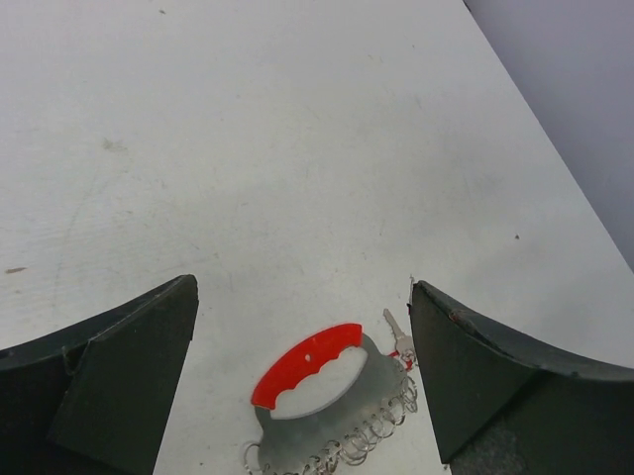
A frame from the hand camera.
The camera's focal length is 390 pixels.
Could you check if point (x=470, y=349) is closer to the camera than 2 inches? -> Nope
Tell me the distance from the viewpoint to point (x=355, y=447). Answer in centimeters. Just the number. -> 32.4
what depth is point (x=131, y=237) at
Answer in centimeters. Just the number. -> 32.2
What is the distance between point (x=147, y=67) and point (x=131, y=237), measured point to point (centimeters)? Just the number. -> 18.6
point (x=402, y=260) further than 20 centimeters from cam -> Yep
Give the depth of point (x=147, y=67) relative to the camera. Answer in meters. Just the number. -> 0.389
